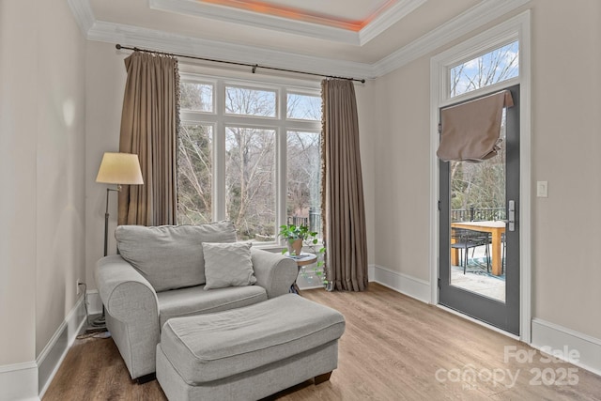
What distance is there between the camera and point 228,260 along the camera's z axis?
288 cm

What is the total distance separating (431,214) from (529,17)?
187 cm

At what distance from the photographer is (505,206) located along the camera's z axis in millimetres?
2994

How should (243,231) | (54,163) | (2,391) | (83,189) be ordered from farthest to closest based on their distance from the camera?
(243,231), (83,189), (54,163), (2,391)

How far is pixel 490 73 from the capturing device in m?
3.19

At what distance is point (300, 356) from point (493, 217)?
2062mm

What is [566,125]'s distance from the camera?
8.36ft

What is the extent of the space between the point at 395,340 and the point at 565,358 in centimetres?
113

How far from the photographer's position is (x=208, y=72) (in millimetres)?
3902

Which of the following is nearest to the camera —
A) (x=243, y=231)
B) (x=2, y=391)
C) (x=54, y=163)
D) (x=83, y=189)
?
(x=2, y=391)

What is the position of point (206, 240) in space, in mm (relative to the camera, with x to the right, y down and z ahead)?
(-789, 337, 3080)

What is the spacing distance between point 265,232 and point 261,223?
12 centimetres

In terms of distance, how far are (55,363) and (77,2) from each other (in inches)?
106

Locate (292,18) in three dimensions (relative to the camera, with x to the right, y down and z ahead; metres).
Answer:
(-0.08, -1.81, 3.66)

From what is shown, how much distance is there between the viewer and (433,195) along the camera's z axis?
3.76m

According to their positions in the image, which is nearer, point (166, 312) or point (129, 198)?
point (166, 312)

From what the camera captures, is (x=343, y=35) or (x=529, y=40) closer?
(x=529, y=40)

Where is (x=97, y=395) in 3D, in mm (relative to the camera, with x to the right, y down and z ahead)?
(-1159, 1114, 2102)

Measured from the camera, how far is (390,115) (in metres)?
4.42

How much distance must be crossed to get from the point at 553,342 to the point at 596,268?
629 mm

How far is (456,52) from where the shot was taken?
3473 mm

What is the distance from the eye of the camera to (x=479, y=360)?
2.54m

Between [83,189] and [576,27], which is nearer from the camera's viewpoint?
[576,27]
